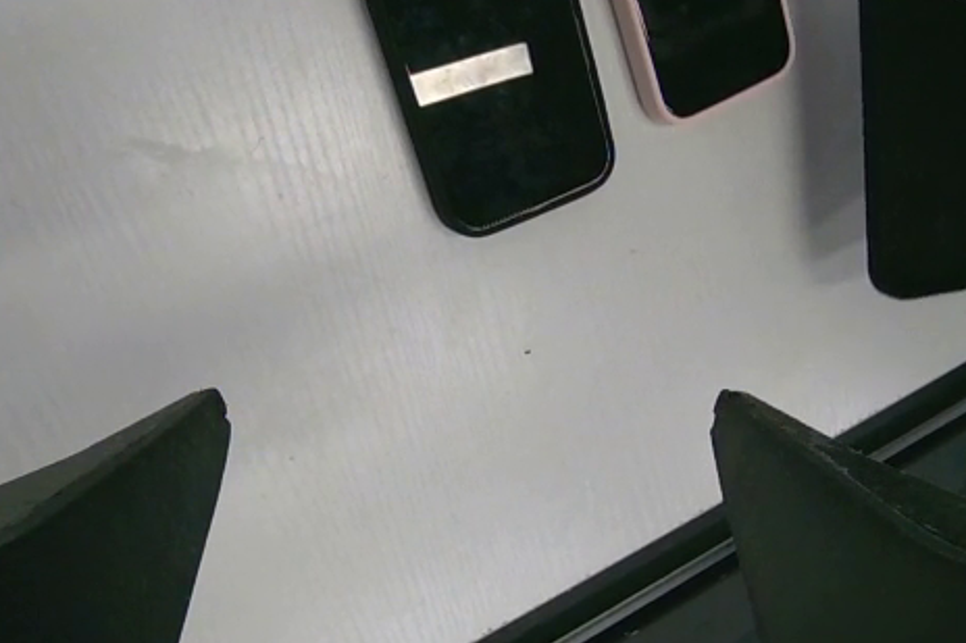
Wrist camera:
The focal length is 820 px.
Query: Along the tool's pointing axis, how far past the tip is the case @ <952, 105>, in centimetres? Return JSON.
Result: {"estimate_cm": 19.9}
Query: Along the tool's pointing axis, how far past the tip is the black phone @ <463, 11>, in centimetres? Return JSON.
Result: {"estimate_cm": 17.9}
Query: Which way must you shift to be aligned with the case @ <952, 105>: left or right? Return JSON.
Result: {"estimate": "right"}
